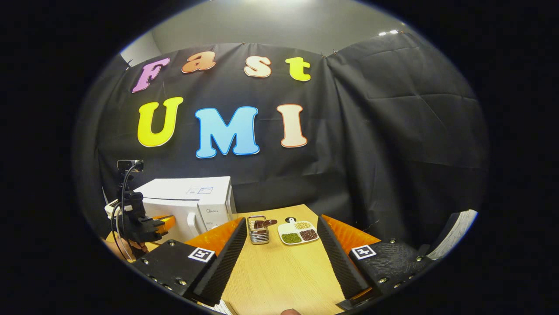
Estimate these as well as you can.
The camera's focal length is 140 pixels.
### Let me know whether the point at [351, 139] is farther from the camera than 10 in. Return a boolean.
true

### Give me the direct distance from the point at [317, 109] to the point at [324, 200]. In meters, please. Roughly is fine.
0.69 m

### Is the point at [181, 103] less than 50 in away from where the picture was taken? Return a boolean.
true

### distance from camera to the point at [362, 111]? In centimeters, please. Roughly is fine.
69 cm

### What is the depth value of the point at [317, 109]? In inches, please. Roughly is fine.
34 in

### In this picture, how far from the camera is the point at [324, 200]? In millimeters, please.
850 mm

